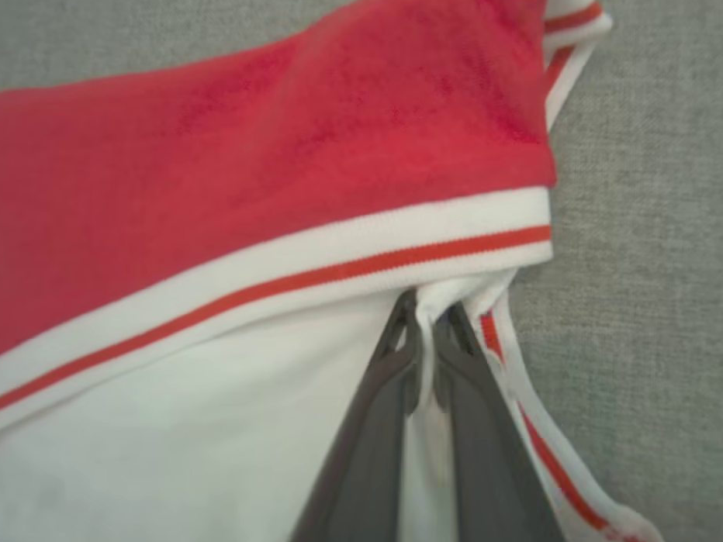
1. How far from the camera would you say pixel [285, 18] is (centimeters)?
11.5 centimeters
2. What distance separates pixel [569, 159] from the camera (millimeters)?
88 millimeters
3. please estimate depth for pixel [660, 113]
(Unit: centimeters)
8.3 centimeters
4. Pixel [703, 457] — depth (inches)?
3.0 inches
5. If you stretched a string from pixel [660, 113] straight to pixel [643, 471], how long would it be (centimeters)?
8.5 centimeters
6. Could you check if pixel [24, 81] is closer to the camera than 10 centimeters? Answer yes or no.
no
